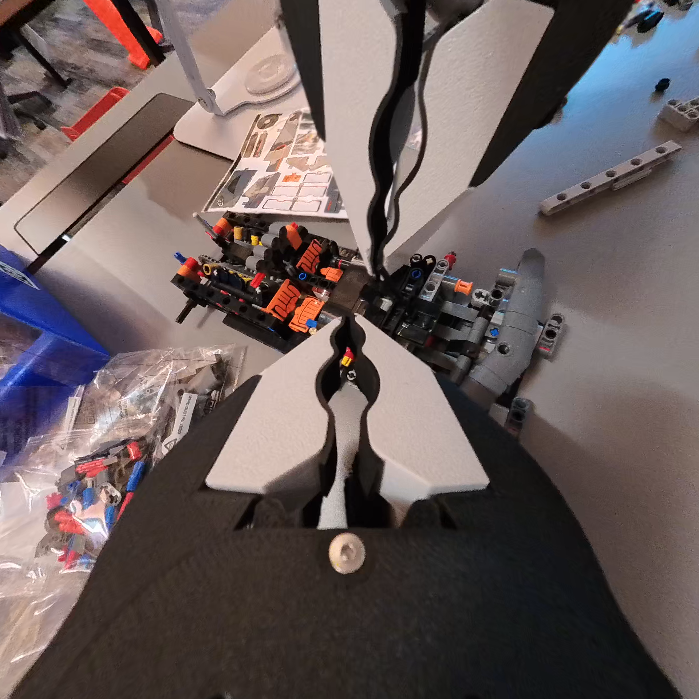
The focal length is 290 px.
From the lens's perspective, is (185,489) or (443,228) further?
(443,228)

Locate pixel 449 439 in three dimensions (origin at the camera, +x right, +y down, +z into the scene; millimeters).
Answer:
(25, 23, 74)

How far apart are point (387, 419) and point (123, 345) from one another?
0.257m

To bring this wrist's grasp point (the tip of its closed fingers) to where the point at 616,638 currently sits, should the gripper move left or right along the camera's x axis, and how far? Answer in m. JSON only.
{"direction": "right", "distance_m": 0.039}

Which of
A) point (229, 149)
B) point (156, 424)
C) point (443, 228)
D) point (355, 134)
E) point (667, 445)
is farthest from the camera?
point (229, 149)

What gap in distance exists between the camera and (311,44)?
9.1cm

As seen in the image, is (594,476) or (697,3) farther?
(697,3)

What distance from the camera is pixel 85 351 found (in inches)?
7.87

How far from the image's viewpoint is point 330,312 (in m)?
0.160

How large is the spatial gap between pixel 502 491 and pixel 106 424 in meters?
0.229

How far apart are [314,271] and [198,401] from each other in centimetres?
11.2

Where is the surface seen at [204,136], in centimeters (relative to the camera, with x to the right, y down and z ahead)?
(-16.0, -23.4, 32.2)

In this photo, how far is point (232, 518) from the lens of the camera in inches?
2.27

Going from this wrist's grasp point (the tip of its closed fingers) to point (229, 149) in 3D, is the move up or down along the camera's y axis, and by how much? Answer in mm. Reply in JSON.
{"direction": "up", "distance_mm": 190}

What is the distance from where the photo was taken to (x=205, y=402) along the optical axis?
0.615 feet

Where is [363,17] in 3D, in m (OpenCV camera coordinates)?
(0.004, -0.092, 0.081)

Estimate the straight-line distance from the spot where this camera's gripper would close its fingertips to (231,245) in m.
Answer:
0.108

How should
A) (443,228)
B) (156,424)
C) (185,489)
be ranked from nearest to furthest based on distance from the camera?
(185,489)
(156,424)
(443,228)

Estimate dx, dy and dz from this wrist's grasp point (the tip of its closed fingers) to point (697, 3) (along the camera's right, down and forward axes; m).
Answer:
(0.270, -0.253, 0.076)

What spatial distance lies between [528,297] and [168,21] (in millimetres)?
361

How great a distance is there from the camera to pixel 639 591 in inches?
4.78

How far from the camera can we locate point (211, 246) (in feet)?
0.854

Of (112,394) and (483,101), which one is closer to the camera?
(483,101)

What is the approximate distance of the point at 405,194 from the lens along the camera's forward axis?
11.1 cm

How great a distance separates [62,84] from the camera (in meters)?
2.596

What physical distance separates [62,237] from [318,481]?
43.5 cm

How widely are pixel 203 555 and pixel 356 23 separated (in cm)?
13.4
